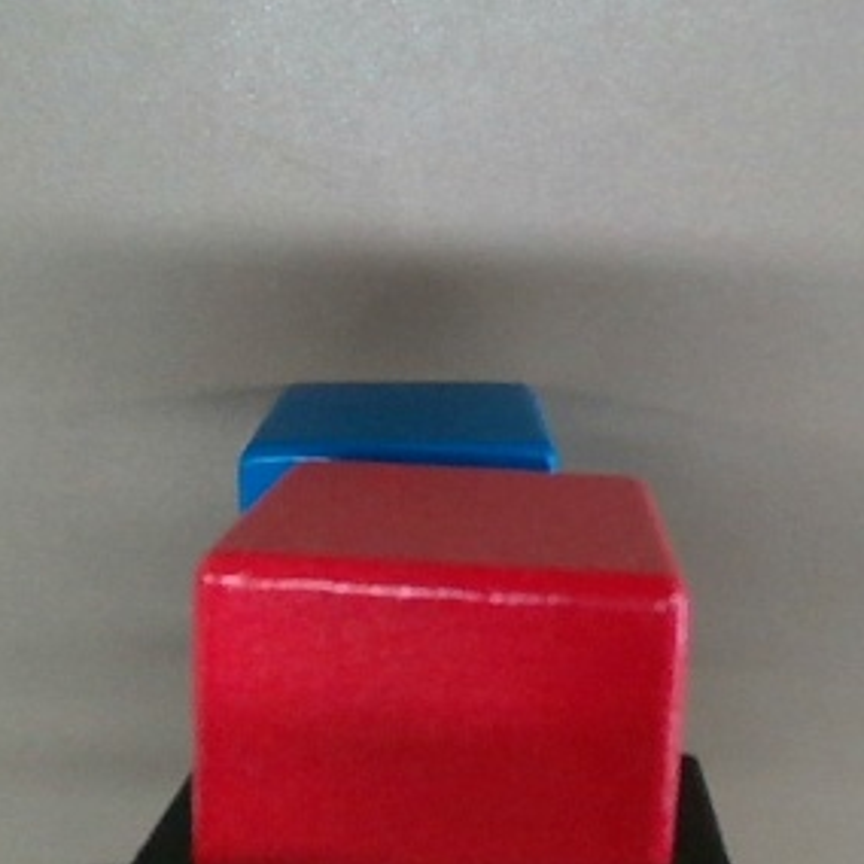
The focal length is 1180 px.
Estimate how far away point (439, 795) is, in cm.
12.3
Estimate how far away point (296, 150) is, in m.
0.217
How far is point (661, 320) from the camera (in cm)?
22.8
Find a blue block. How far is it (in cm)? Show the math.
Pixel: (400, 439)
Endpoints: (243, 450), (542, 412)
Size in the image = √((542 − 243)² + (450 − 412)²) = 301 px
Real size ≈ 5.2 cm
Depth = focal length × real size ÷ size in the image = 1180 × 5.2 ÷ 301 = 20.4 cm
